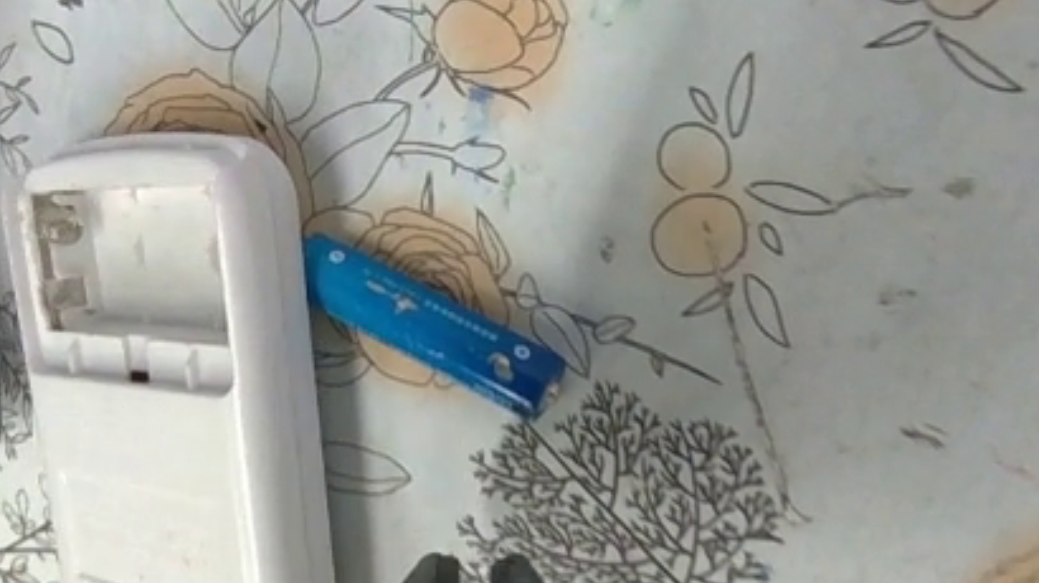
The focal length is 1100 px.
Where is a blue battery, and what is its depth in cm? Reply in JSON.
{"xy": [434, 323], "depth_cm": 15.5}
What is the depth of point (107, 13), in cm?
17.1
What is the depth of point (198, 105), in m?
0.169
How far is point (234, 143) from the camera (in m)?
0.152
